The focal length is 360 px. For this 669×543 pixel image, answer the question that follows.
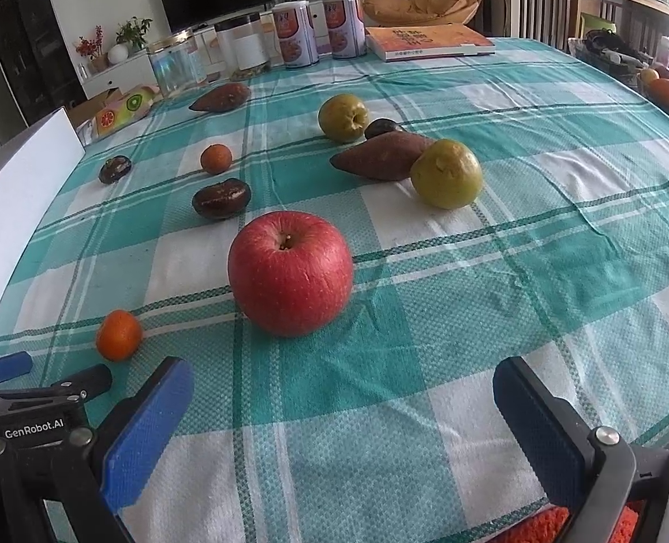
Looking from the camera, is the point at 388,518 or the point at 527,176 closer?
the point at 388,518

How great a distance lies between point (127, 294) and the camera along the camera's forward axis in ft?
0.807

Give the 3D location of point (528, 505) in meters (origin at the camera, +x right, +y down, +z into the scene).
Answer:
(0.086, 0.107, 0.117)

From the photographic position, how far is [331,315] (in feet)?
0.596

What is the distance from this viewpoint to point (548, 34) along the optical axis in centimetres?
152.3

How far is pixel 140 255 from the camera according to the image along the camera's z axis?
27.3 cm

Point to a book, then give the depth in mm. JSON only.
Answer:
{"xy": [429, 41], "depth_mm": 501}

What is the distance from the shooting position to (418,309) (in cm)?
19.9

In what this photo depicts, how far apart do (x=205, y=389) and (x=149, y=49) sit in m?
0.584

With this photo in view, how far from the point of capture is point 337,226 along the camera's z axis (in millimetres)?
255

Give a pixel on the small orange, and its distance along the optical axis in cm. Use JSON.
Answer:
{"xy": [118, 335], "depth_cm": 19.1}

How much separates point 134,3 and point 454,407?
10.869ft

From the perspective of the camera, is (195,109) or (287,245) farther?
(195,109)

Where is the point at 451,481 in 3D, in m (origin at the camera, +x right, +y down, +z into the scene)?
(0.052, 0.097, 0.135)

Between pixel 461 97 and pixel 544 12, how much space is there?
2045mm

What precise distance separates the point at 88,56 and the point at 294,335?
3393 millimetres

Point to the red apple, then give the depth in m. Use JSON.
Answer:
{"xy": [290, 273], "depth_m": 0.166}

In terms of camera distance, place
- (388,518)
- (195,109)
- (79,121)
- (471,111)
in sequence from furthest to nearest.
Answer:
(79,121)
(195,109)
(471,111)
(388,518)

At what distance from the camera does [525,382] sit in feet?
0.295

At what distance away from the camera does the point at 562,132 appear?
1.008 ft

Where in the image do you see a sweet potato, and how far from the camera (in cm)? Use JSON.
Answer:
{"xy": [382, 155], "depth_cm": 26.4}
